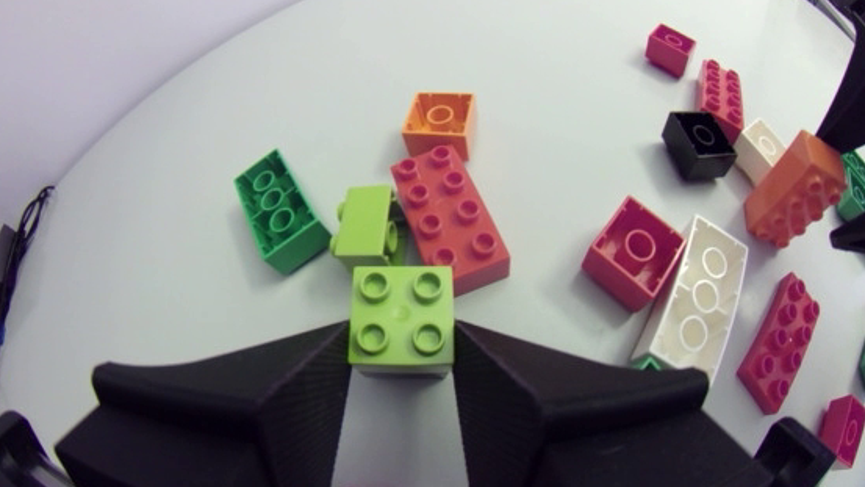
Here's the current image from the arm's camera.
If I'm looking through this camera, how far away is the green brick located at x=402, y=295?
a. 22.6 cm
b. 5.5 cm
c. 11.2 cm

c

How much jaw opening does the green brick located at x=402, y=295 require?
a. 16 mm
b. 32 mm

b

